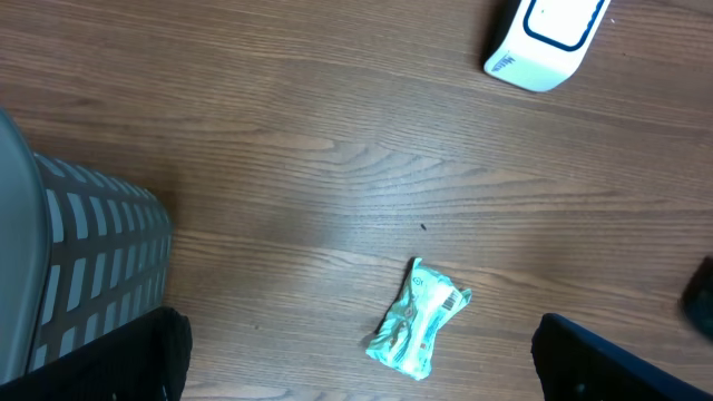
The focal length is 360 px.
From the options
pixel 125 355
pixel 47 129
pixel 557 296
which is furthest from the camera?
pixel 557 296

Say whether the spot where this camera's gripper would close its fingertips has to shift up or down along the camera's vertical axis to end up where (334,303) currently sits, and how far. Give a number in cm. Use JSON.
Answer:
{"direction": "down", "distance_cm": 8.2}

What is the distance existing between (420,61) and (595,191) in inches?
10.81

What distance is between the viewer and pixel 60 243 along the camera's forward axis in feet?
0.550

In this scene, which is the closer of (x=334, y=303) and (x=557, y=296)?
(x=334, y=303)

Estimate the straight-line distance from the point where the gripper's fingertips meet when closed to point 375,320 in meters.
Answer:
0.337

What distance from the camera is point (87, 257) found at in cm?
19.4

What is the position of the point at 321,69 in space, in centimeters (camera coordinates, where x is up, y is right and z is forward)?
(15.0, -4.3, 41.0)

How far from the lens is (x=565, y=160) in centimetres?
45.0

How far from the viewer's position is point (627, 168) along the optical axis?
1.514 feet

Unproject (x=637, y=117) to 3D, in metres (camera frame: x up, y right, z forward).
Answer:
(0.109, 0.361, 0.464)

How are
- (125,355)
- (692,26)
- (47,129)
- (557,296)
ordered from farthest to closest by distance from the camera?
(692,26) → (557,296) → (47,129) → (125,355)

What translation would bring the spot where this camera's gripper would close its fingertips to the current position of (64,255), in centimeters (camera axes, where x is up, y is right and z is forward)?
(0.8, -13.9, 7.4)

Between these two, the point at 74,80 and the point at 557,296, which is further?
the point at 557,296

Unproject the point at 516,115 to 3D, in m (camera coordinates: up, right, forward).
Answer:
(0.106, 0.192, 0.441)

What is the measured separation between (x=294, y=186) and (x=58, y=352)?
257 mm

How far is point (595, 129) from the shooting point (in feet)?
1.495

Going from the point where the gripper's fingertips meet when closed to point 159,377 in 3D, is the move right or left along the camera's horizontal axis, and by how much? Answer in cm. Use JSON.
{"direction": "left", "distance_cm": 4.7}

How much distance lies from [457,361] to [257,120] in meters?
0.363

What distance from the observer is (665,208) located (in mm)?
468

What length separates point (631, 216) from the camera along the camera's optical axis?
1.514ft

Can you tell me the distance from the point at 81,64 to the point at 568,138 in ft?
1.849

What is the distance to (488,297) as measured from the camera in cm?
43.4

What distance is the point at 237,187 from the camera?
39.7 cm

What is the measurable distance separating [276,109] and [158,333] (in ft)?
1.141

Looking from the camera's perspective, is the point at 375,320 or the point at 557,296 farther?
the point at 557,296

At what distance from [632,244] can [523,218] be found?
157 mm
